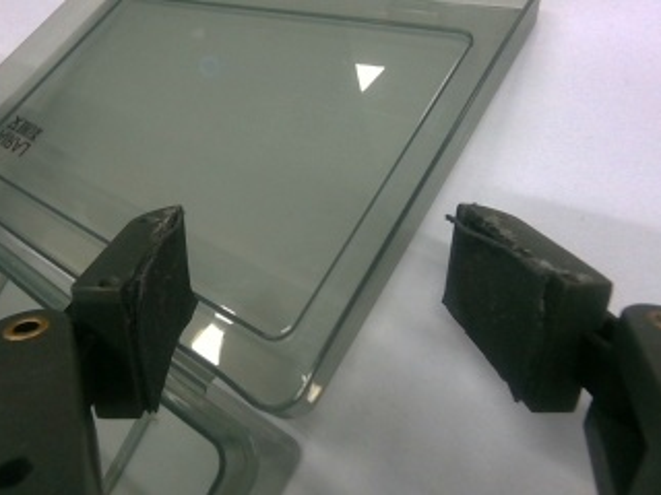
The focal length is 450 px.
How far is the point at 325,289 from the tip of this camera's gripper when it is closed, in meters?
0.02

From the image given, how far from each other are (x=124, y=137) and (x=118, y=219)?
0.04 meters

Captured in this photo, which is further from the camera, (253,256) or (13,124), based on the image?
(13,124)

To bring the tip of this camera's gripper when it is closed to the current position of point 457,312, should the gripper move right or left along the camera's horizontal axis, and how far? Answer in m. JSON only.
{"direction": "right", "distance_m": 0.030}

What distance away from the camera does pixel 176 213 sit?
0.311 ft

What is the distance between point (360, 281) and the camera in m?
0.13

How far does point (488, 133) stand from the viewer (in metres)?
0.13

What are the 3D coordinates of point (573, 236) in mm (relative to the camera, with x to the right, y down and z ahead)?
(58, -3, 114)

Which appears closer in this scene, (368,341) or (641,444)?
(641,444)

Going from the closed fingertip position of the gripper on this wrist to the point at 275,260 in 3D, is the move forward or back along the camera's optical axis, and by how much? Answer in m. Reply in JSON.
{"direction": "forward", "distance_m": 0.023}

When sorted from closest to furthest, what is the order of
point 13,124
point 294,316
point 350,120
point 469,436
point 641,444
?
point 641,444, point 469,436, point 294,316, point 350,120, point 13,124

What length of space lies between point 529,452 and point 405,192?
7.0 centimetres

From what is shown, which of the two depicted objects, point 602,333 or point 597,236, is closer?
point 602,333

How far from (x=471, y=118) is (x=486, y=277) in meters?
0.06

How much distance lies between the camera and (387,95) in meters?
0.14

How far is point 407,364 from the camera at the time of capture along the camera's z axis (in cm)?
11.5

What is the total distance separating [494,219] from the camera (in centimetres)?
9.0

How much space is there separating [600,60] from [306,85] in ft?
0.28

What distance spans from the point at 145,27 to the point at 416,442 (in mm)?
208

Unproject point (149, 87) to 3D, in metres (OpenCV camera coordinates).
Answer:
(-0.078, -0.069, 0.187)

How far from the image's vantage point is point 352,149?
0.467 feet

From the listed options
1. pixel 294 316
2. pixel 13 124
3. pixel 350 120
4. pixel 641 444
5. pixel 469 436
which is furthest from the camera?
pixel 13 124

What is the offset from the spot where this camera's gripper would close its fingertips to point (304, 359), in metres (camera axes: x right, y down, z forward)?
(-0.005, 0.024, 0.007)

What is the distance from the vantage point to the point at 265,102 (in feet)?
0.53

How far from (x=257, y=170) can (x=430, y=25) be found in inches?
2.90

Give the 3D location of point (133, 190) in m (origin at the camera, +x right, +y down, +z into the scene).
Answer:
(-0.076, -0.022, 0.167)

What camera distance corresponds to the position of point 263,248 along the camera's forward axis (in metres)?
0.14
